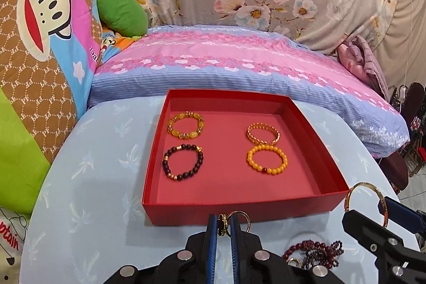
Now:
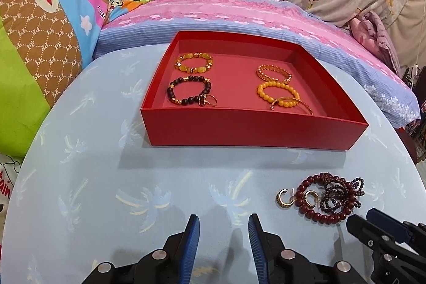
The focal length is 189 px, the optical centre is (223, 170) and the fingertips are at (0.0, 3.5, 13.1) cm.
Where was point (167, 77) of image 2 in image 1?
[162, 145]
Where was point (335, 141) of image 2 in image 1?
[318, 207]
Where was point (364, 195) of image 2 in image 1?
[343, 253]
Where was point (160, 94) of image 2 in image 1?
[156, 168]
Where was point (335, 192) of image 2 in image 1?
[315, 256]
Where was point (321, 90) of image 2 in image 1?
[308, 147]
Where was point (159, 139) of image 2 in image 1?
[159, 221]
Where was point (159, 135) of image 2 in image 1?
[159, 219]
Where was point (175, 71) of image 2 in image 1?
[168, 136]
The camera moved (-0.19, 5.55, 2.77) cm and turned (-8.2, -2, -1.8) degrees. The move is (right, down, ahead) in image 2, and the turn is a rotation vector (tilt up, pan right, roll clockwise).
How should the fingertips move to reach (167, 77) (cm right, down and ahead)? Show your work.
Same point in image 1: (162, 145)
Lens distortion: too large to triangulate
Estimated depth ≈ 23.2 cm
Right of the camera ≈ -7.7 cm
Down from the camera ≈ -12.8 cm
Offset = (right, down, depth) - fingertips = (-7.7, -12.8, 23.2) - (0.0, 3.5, 13.1) = (-7.7, -16.3, 10.1) cm
Would closing now pinch that exact spot? no
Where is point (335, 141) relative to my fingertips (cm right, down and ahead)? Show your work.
Same point in image 1: (318, 207)
Lens distortion: too large to triangulate
Estimated depth ≈ 18.9 cm
Right of the camera ≈ 13.0 cm
Down from the camera ≈ -3.4 cm
Offset = (right, down, depth) - fingertips = (13.0, -3.4, 18.9) - (0.0, 3.5, 13.1) = (13.0, -6.9, 5.8) cm
Would closing now pinch that exact spot? no
